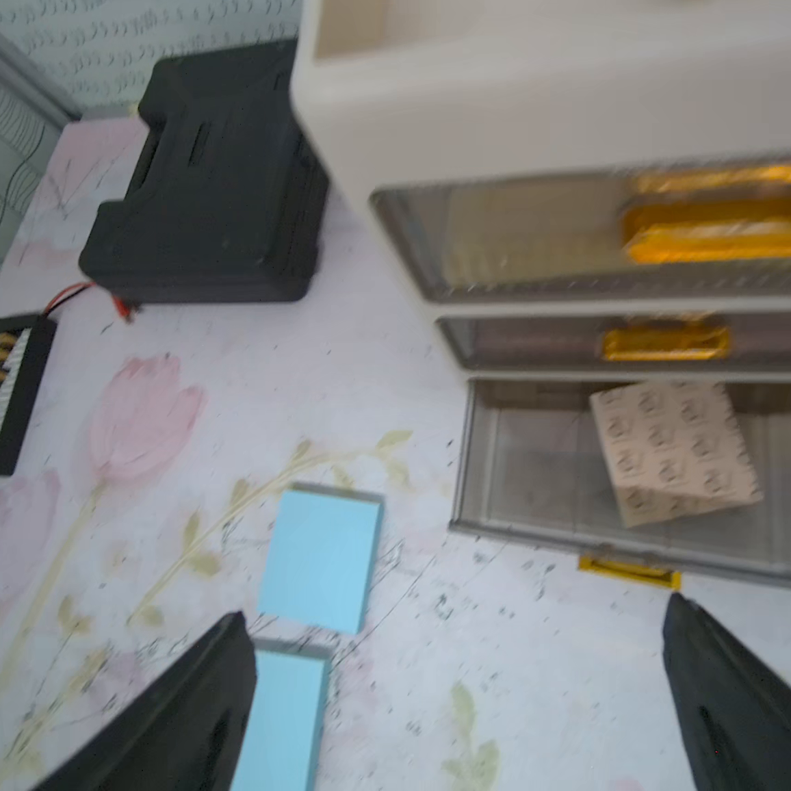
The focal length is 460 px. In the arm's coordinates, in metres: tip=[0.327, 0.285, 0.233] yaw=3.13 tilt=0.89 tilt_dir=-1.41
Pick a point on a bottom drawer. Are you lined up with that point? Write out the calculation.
Bottom drawer: pixel (533, 495)
Going straight down, the gripper lands at: (529, 603)
Offset right in the picture ~ 0.006 m
Offset up in the picture ~ 0.061 m
Picture right, in the arm's axes = (cos(yaw), sin(yaw)) = (cos(3.13), sin(3.13)) = (-1.000, 0.012)
Picture up, in the arm's axes = (-sin(yaw), cos(yaw)) = (-0.012, -1.000)
Move = offset right * picture right + offset up * picture up = 0.006 * (-1.000, 0.012) + 0.061 * (-0.012, -1.000) = (-0.007, -0.061) m
New position = tip + move = (0.327, 0.285) + (-0.007, -0.061) = (0.320, 0.224) m
Distance to move = sqrt((-0.007)**2 + (-0.061)**2) = 0.061 m
Lined up (within 0.02 m)? 0.061 >= 0.02, so no
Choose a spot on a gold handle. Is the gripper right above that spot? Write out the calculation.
Gold handle: pixel (761, 228)
Going straight down, the gripper lands at: (529, 603)
Offset right in the picture ~ 0.078 m
Offset up in the picture ~ 0.088 m
Picture right, in the arm's axes = (cos(yaw), sin(yaw)) = (cos(3.13), sin(3.13)) = (-1.000, 0.012)
Picture up, in the arm's axes = (-sin(yaw), cos(yaw)) = (-0.012, -1.000)
Move = offset right * picture right + offset up * picture up = 0.078 * (-1.000, 0.012) + 0.088 * (-0.012, -1.000) = (-0.079, -0.087) m
New position = tip + move = (0.327, 0.285) + (-0.079, -0.087) = (0.248, 0.198) m
Distance to move = sqrt((-0.079)**2 + (-0.087)**2) = 0.118 m
Lined up (within 0.02 m)? 0.118 >= 0.02, so no
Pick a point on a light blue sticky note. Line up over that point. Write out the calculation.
Light blue sticky note: pixel (328, 527)
Going straight down, the gripper lands at: (529, 603)
Offset right in the picture ~ -0.137 m
Offset up in the picture ~ 0.043 m
Picture right, in the arm's axes = (cos(yaw), sin(yaw)) = (cos(3.13), sin(3.13)) = (-1.000, 0.012)
Picture up, in the arm's axes = (-sin(yaw), cos(yaw)) = (-0.012, -1.000)
Move = offset right * picture right + offset up * picture up = -0.137 * (-1.000, 0.012) + 0.043 * (-0.012, -1.000) = (0.136, -0.045) m
New position = tip + move = (0.327, 0.285) + (0.136, -0.045) = (0.463, 0.240) m
Distance to move = sqrt(0.136**2 + (-0.045)**2) = 0.143 m
Lined up to begin with (within 0.02 m)? 0.143 >= 0.02, so no
